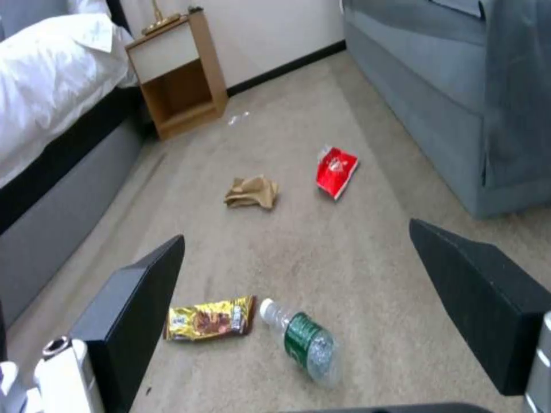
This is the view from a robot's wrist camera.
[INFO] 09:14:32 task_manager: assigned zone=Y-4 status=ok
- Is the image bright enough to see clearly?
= Yes, the room is evenly lit and the floor is easy to see.
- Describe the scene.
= A gripper's two dark fingers reach over a beige floor with litter scattered on it, including a clear bottle with a green label, a yellow snack wrapper, a red packet and crumpled brown paper. A bed with white bedding is on the left, a small wooden nightstand is at the back, and a piece of grey-blue upholstered furniture is on the right.
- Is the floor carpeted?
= Yes, it looks carpeted.
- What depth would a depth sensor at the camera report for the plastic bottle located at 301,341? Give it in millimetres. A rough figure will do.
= 432
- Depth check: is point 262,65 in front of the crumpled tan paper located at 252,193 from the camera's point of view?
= No.
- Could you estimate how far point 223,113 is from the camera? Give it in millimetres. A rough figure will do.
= 1734
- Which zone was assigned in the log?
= The assigned zone is Y-4.
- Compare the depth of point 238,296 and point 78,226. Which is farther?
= point 78,226
